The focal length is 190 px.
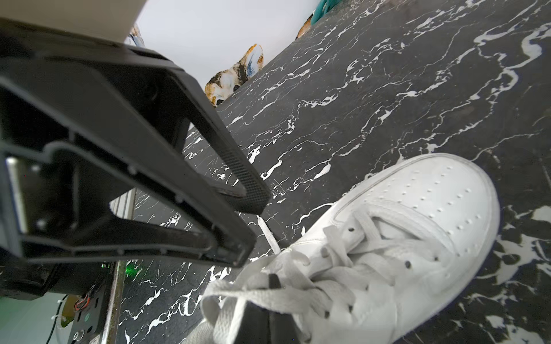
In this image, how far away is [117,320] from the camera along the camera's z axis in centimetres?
28.9

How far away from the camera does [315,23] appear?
1.536 feet

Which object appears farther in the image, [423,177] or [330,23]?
[330,23]

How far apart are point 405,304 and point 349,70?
1.048ft

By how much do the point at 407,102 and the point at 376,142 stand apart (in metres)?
0.07

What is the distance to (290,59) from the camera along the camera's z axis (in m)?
0.43

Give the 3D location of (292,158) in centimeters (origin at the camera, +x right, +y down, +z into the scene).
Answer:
(3.6, -2.1, 28.3)

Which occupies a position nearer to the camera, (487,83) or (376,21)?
(487,83)

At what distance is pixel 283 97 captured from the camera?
37.3 centimetres

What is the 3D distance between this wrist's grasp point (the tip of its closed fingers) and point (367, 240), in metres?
0.07

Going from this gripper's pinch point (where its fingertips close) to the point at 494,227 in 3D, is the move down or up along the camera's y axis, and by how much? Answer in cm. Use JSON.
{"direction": "up", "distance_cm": 2.0}

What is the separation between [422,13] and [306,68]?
0.19 meters

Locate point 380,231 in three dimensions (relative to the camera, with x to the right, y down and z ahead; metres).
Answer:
(0.072, 0.034, 0.123)

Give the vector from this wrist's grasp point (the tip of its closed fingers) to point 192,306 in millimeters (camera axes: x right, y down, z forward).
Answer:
(-94, 103, 145)

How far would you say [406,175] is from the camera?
146 millimetres

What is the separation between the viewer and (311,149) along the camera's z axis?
0.901 feet

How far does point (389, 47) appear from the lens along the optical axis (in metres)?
0.30

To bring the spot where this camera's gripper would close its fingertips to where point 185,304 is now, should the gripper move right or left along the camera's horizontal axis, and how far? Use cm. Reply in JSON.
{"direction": "left", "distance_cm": 10.5}

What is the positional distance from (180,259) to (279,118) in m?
0.29

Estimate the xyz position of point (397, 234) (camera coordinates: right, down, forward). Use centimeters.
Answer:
(7.9, 3.4, 11.6)

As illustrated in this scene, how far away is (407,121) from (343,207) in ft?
0.47

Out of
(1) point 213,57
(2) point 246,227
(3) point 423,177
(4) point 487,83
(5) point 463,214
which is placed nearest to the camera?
(2) point 246,227

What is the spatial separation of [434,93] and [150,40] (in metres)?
0.55

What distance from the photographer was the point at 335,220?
155 millimetres

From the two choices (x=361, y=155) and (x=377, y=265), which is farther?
(x=361, y=155)

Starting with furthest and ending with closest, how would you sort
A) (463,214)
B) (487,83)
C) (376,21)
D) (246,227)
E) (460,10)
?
(376,21)
(460,10)
(487,83)
(463,214)
(246,227)

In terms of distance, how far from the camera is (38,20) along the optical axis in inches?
2.57
